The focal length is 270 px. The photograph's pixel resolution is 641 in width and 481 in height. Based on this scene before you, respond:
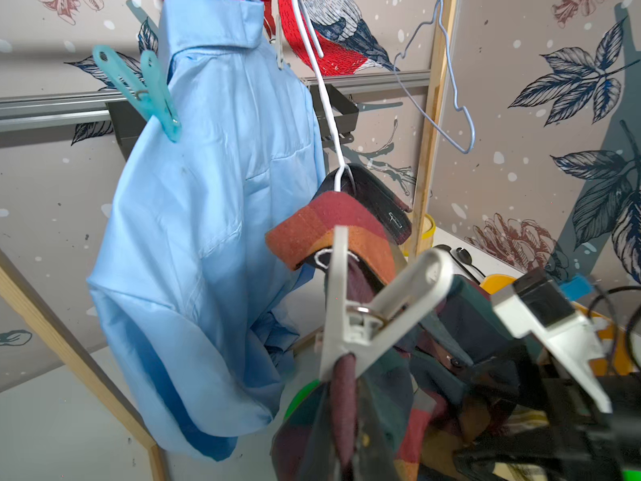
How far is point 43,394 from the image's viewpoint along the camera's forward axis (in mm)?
517

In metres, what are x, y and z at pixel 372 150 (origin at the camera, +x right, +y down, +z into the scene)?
(0.166, -0.265, 0.828)

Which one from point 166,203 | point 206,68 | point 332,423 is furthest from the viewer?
point 206,68

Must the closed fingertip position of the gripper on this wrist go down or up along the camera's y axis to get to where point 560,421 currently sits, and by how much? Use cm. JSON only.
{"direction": "down", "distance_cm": 6.6}

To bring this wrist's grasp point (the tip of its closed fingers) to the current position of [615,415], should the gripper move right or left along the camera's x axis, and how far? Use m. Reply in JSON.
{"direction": "right", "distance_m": 0.196}

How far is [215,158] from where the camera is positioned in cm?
22.5

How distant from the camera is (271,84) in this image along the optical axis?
0.321 m

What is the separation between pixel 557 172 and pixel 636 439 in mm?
636

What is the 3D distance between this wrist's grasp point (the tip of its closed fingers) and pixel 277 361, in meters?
0.433

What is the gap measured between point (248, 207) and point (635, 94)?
731 mm

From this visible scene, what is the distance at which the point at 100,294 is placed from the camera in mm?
167

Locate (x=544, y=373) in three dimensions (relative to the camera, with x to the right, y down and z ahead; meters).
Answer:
(0.209, 0.116, 0.239)

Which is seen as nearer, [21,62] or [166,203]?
[166,203]

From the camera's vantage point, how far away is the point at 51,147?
1.513 ft

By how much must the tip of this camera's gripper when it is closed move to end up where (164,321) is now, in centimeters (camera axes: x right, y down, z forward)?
(-10.5, -0.1, 8.4)

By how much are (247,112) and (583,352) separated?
336 mm

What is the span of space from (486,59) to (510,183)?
12.21 inches

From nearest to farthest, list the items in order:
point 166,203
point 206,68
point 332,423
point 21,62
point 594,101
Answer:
point 332,423
point 166,203
point 206,68
point 21,62
point 594,101

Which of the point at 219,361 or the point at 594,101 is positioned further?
the point at 594,101

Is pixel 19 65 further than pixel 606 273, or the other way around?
pixel 606 273

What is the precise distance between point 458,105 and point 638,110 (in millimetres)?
387

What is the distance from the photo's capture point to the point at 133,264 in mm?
162

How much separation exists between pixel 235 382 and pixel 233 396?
11mm

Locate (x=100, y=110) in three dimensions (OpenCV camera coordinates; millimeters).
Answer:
(-329, -184, 427)

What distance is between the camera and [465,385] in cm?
28.2

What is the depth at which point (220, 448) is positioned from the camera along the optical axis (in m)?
0.328

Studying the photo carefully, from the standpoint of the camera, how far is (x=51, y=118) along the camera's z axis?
1.326 ft
